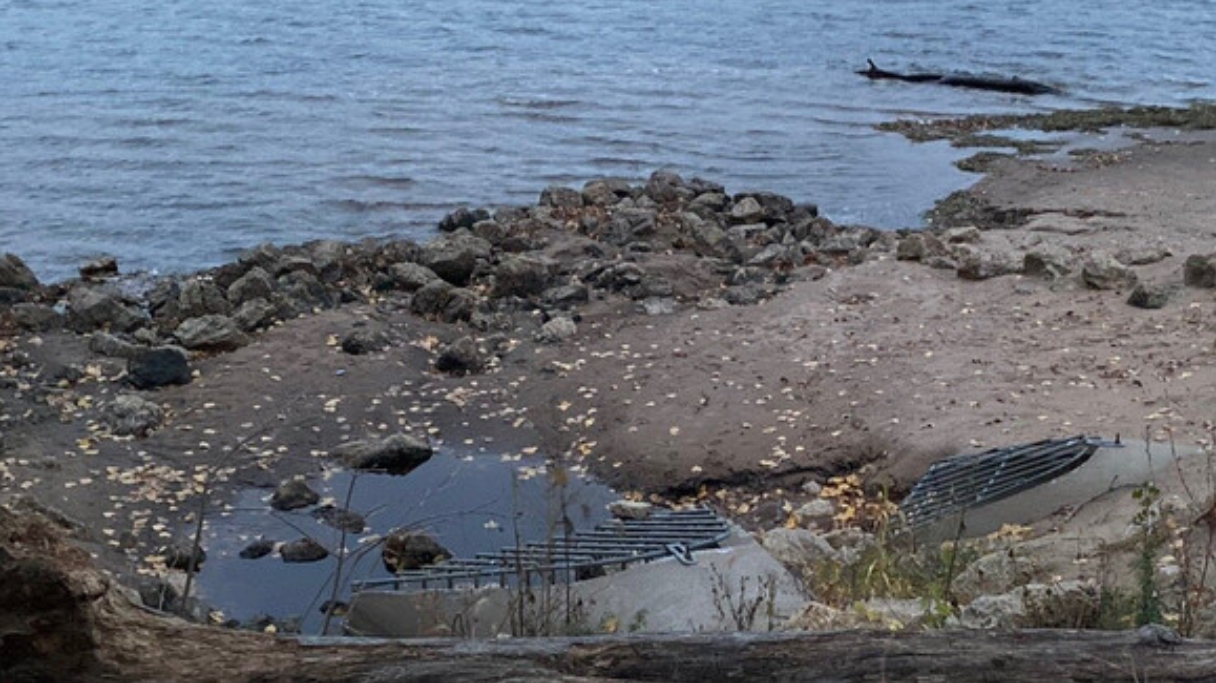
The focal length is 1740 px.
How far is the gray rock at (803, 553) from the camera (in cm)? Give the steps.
Edge pixels: (772, 528), (833, 564)
Real size ≈ 33.8 cm
Size in the image = √((833 − 772)² + (564 − 528)²) = 71 px
Depth = focal length × real size / size in the image = 1740 × 33.8 / 71 = 828.3 cm
